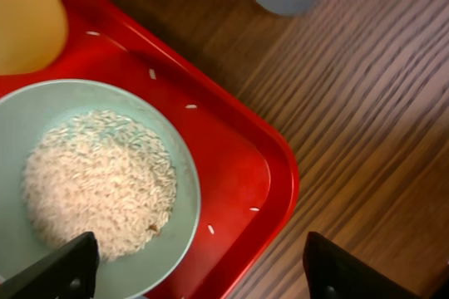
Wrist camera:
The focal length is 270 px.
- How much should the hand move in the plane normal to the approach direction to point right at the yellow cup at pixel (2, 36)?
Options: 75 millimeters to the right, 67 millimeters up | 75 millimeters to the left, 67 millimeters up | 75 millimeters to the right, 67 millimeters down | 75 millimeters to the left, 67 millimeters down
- 75 millimeters to the left, 67 millimeters up
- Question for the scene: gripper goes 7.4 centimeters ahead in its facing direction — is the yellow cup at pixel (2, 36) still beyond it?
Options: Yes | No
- No
